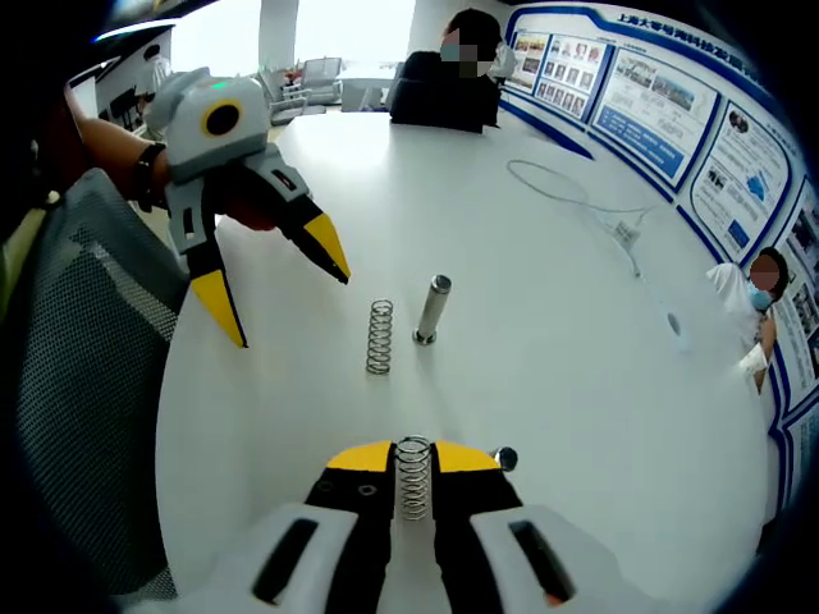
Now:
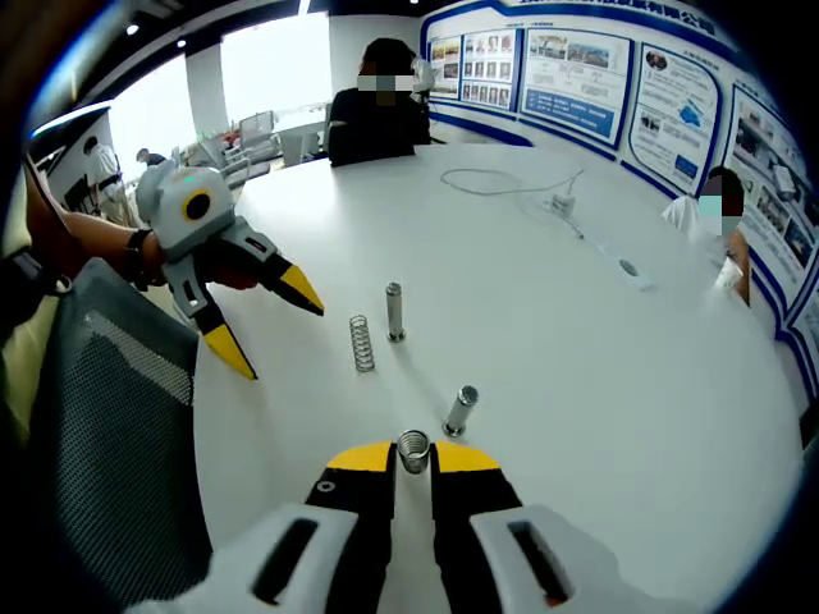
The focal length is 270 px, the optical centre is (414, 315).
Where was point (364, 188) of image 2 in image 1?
[420, 154]
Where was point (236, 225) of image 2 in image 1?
[265, 153]
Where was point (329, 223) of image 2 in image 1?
[375, 181]
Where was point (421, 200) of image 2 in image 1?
[482, 182]
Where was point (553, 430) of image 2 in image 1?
[564, 490]
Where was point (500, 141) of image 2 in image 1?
[564, 147]
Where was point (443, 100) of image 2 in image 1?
[516, 91]
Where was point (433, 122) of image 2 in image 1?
[501, 109]
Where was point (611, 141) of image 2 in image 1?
[673, 182]
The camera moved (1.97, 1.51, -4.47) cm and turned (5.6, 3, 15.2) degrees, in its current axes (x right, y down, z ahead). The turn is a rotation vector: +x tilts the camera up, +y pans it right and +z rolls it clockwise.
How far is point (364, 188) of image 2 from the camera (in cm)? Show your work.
Same point in image 1: (420, 154)
Lens distortion: too large to triangulate
Depth by eye ~ 47.0 cm
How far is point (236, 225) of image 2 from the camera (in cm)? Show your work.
Same point in image 1: (265, 153)
Lens distortion: too large to triangulate
Depth by eye ~ 20.2 cm
